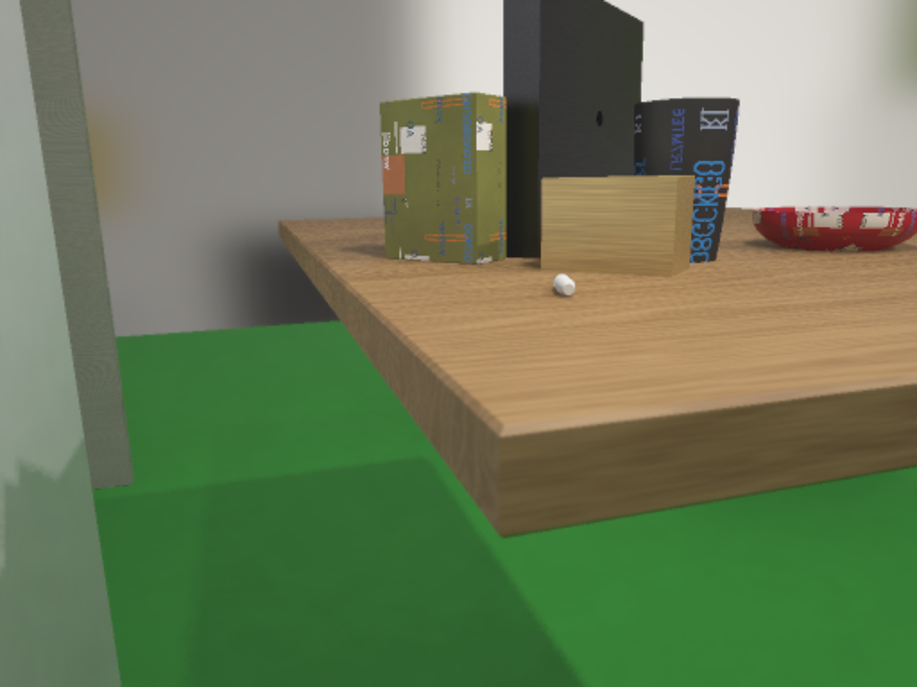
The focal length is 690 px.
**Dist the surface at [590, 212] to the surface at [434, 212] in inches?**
4.8 in.

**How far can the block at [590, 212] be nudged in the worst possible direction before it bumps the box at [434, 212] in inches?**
1.9 in.

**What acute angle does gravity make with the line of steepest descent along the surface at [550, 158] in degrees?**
0°.

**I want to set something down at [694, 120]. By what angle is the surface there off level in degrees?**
88°.

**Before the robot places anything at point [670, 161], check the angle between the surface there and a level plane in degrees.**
86°.

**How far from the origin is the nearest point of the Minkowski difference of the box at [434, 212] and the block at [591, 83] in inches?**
0.5 in.

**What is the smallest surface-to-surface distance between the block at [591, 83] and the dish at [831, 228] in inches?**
4.5 in.

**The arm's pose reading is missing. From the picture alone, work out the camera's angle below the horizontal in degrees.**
13°.

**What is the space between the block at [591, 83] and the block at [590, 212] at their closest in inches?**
1.3 in.

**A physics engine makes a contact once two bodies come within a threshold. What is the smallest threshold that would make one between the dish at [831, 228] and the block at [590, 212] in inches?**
5.5 in.

